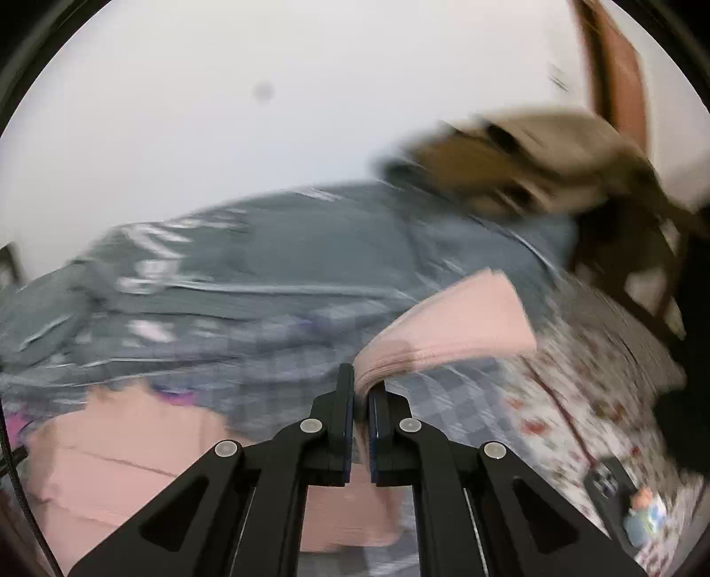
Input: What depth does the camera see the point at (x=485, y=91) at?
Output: 58.8 centimetres.
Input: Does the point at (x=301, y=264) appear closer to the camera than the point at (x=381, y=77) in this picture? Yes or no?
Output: Yes.
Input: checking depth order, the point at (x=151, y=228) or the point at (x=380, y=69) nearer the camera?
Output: The point at (x=151, y=228).
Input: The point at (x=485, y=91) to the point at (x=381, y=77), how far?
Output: 33.6 centimetres.
